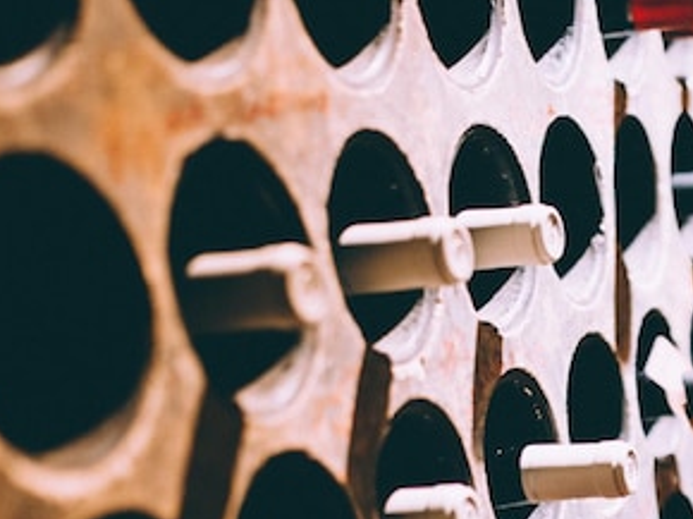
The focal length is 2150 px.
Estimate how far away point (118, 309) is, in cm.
74.0
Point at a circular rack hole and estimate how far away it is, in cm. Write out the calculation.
Location: (44, 302)
Edge pixels: (15, 156), (70, 441)
Span in the image = sqrt((70 - 15)^2 + (441 - 156)^2) = 290 px
Actual span ≈ 9.8 cm
Depth = focal length * actual span / span in the image = 2150 * 9.8 / 290 = 72.7 cm
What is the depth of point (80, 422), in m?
0.735
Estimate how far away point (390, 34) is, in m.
0.900
